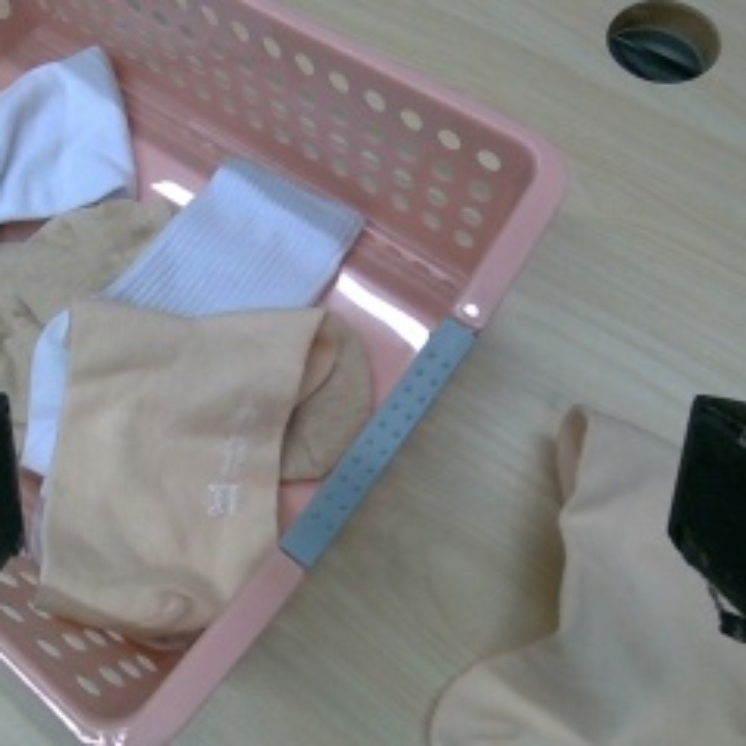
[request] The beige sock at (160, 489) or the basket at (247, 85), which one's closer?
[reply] The beige sock.
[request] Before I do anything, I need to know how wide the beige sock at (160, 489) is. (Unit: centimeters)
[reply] 7.9 cm.
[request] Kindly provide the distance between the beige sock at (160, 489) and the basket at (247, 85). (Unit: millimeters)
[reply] 165 mm.
